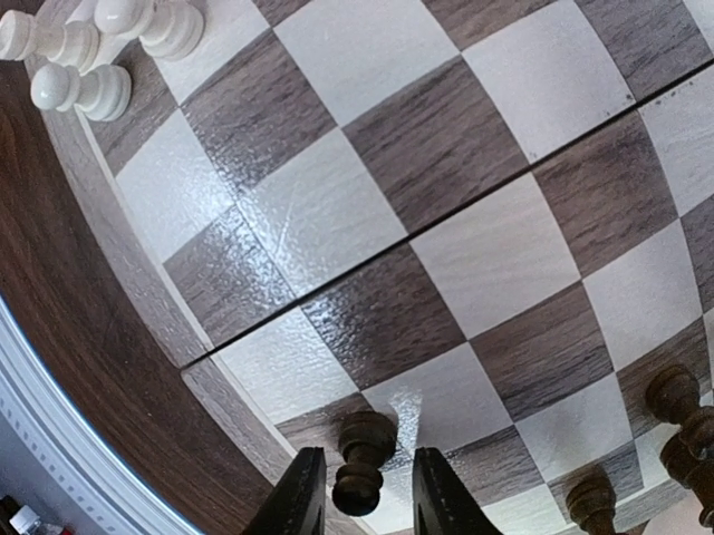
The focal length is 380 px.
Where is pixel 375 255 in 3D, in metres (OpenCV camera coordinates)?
(0.003, -0.002, 0.084)

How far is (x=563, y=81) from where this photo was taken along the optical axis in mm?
66

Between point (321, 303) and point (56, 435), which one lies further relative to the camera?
point (56, 435)

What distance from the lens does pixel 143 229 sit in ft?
0.30

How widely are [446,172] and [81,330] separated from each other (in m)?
0.17

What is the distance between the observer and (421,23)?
0.224 ft

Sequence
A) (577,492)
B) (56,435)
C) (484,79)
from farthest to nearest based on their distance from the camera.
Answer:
1. (56,435)
2. (577,492)
3. (484,79)

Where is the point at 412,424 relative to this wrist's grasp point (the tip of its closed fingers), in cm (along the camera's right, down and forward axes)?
(1.2, -1.2, 0.2)

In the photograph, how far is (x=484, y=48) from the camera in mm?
67

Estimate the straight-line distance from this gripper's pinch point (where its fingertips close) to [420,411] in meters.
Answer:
0.02

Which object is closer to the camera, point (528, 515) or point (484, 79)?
point (484, 79)

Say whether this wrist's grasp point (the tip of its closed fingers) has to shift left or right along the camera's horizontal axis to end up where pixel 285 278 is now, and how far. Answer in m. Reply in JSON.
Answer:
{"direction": "left", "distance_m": 0.020}

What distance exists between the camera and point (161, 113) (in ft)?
0.27

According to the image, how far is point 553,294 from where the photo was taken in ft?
0.26

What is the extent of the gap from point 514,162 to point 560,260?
24 mm

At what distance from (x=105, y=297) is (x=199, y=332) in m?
0.07

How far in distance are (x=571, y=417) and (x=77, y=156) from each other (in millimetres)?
165

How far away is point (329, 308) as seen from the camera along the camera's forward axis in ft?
0.29

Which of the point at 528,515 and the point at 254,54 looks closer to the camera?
the point at 254,54

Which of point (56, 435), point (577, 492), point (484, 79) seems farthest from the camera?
point (56, 435)

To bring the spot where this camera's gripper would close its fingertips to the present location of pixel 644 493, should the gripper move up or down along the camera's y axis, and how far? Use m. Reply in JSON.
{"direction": "down", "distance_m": 0.026}

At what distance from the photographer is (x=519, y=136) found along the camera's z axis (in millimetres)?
71

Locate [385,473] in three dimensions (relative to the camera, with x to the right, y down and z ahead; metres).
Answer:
(0.007, 0.062, 0.101)

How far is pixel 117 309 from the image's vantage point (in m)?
0.14

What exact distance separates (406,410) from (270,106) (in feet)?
0.27

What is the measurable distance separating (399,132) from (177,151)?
0.06 metres

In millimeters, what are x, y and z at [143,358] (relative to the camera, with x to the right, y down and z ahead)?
(-94, 40, 140)
